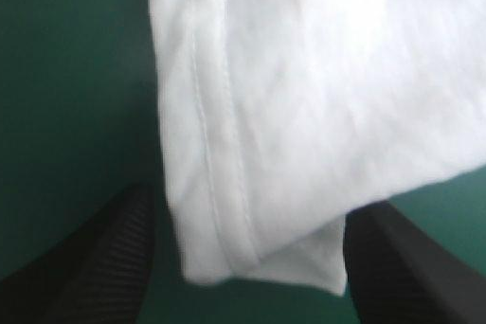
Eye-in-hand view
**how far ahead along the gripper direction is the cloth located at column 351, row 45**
~1.9 centimeters.

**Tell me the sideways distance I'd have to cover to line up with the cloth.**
Right by 2.7 centimeters.

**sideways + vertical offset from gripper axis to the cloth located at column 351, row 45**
Right by 2.7 centimeters, up by 4.1 centimeters.

